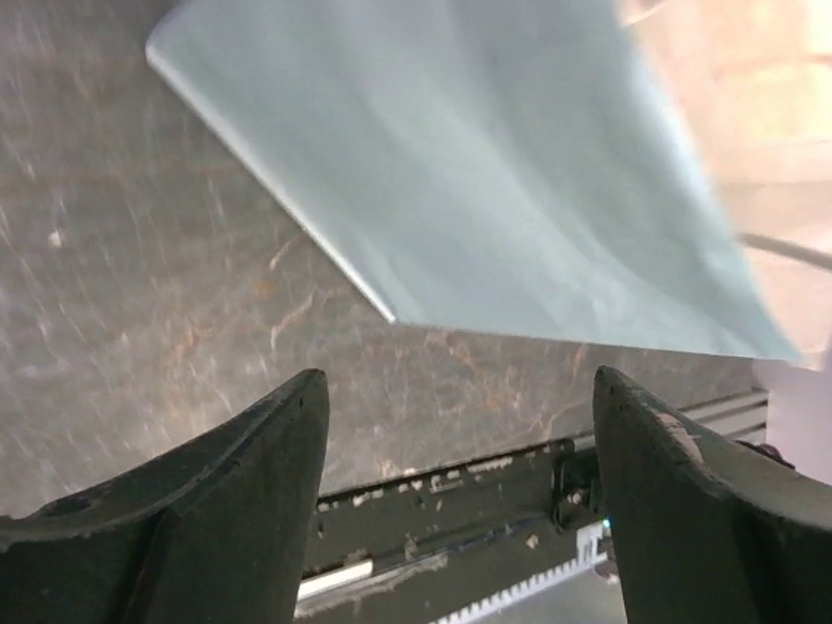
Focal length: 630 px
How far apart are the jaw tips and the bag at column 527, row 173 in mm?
~100 millimeters.
